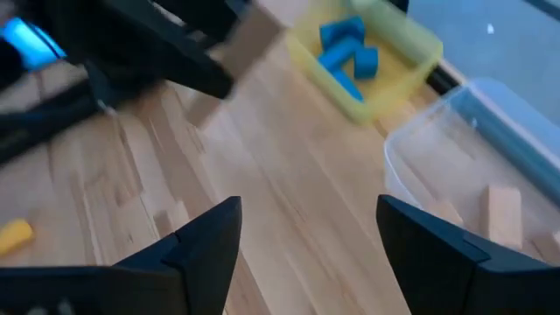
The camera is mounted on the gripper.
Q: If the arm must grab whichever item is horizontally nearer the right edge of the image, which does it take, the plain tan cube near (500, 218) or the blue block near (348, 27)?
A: the plain tan cube
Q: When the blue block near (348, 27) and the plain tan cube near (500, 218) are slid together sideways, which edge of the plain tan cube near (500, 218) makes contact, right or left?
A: left
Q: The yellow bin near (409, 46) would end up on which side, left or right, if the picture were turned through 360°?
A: right
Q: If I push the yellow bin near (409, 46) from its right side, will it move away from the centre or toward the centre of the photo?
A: toward the centre
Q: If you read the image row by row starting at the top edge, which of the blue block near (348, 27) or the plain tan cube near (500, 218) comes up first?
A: the blue block
